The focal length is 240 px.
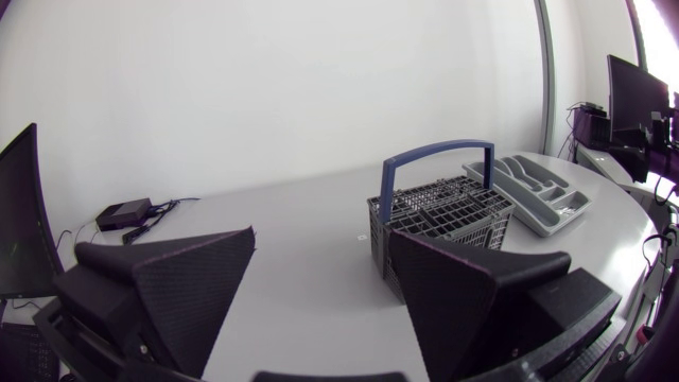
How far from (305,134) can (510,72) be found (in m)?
1.047

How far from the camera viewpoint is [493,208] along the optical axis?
30.9 centimetres

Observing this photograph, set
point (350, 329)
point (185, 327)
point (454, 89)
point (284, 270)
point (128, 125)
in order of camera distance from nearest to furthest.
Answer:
point (185, 327) → point (350, 329) → point (284, 270) → point (128, 125) → point (454, 89)

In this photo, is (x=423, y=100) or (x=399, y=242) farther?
(x=423, y=100)

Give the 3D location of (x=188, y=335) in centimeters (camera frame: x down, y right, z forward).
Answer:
(4.9, -4.2, 5.1)

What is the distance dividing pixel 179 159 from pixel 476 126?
3.960ft

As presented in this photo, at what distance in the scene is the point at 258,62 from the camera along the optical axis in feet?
2.215

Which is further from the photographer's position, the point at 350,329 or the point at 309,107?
the point at 309,107

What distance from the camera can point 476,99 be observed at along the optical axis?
0.874m

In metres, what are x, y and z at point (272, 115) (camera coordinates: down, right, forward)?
(-0.187, -0.185, 0.743)

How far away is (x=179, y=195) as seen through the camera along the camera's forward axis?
762 mm

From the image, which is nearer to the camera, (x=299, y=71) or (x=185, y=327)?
(x=185, y=327)

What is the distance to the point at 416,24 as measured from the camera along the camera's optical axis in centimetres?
72.1

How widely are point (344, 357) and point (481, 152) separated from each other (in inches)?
37.43

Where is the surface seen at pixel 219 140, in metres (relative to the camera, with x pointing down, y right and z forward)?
(-0.108, -0.366, 0.733)

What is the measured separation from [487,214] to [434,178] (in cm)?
42.9

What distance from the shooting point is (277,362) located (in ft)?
0.799

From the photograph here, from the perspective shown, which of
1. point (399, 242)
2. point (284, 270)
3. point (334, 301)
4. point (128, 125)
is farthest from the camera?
point (128, 125)

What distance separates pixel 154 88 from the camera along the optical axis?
24.33 inches

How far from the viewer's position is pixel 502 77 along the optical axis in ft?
2.833

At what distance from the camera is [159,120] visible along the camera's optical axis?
0.659 meters

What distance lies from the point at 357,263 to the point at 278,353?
0.219 m

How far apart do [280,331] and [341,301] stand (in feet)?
0.349
